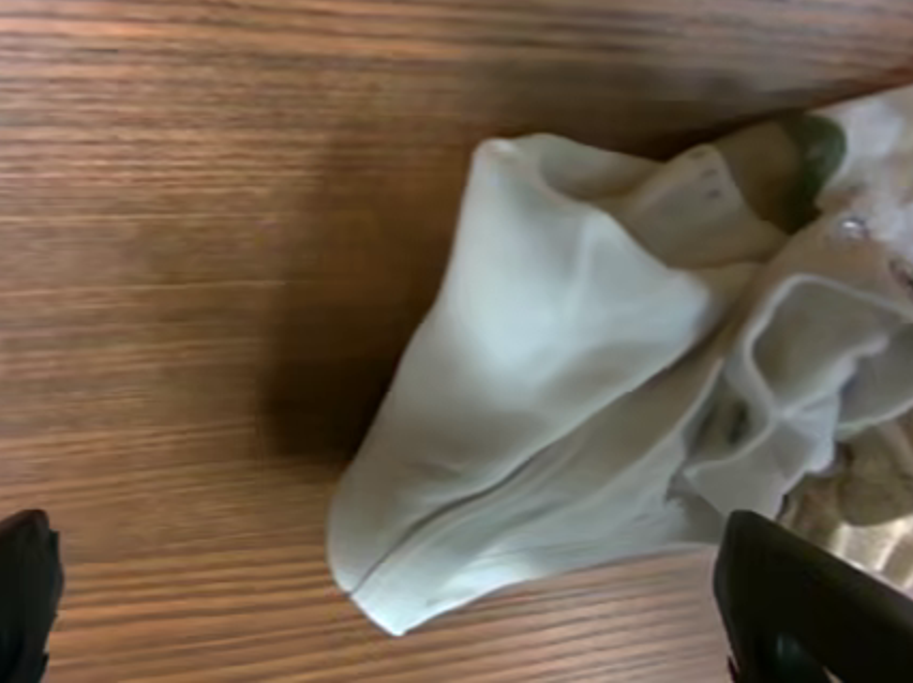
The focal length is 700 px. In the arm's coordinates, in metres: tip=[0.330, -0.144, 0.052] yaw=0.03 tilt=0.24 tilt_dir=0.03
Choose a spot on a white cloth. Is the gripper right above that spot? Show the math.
White cloth: pixel (656, 347)
Going straight down, the gripper lands at: (319, 328)
Offset right in the image ≈ 0.060 m
Offset up in the image ≈ 0.005 m (as if seen from straight overhead; perspective puts the point's pixel below the landing spot)
Image right, in the arm's axes = (cos(yaw), sin(yaw)) = (cos(0.03), sin(0.03)) = (1.000, 0.030)
Image up, in the arm's axes = (-sin(yaw), cos(yaw)) = (-0.030, 1.000)
Move = offset right · image right + offset up · image up = 0.060 · (1.000, 0.030) + 0.005 · (-0.030, 1.000) = (0.060, 0.007) m
New position = tip + move = (0.330, -0.144) + (0.060, 0.007) = (0.390, -0.137) m
Length of the move = √(0.060² + 0.007²) = 0.060 m
Lined up (within 0.02 m)? 0.060 ≥ 0.02, so no
